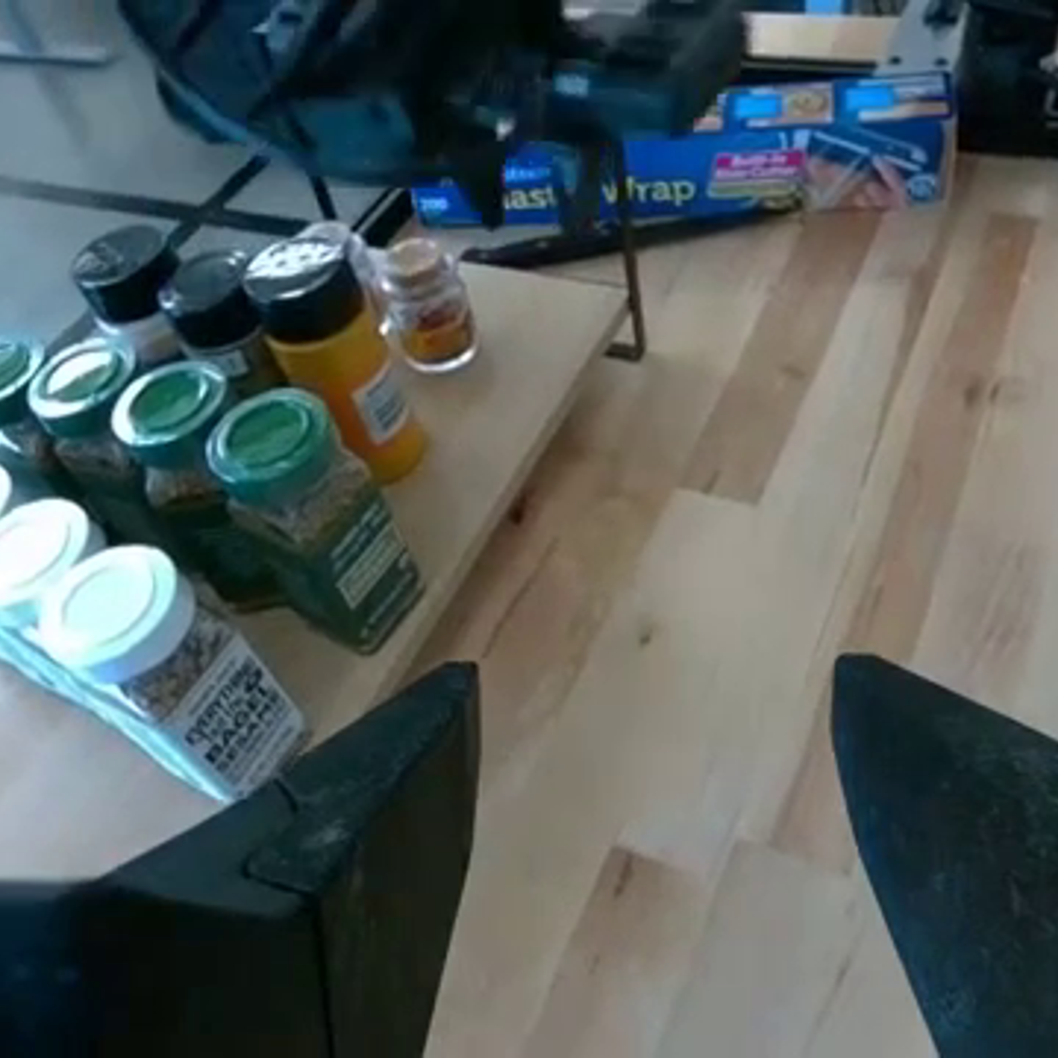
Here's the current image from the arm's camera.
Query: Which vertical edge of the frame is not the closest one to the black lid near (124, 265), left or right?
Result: right
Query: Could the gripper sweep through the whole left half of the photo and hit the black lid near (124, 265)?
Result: yes
